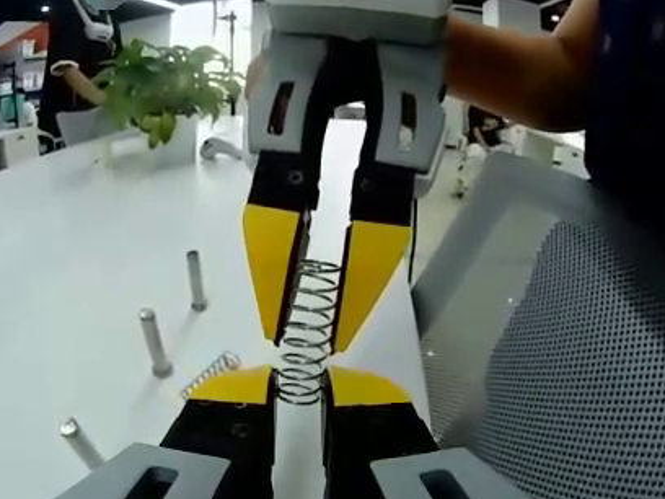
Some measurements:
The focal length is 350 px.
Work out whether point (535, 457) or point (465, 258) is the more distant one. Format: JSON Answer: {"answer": "point (465, 258)"}
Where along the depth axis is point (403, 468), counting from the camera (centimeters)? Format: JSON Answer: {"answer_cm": 5.6}
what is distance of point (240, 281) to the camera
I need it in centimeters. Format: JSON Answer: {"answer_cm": 35.7}
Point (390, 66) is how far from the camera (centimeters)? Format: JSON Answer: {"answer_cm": 13.0}
